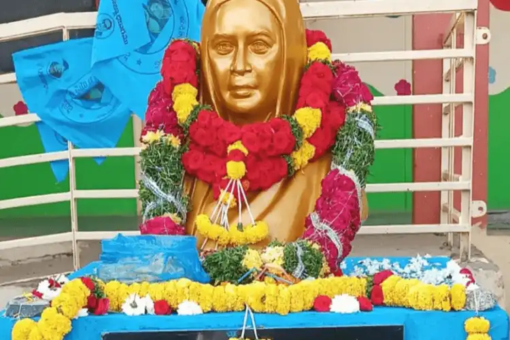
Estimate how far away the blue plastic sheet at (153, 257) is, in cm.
336.1
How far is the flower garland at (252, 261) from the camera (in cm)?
340.5
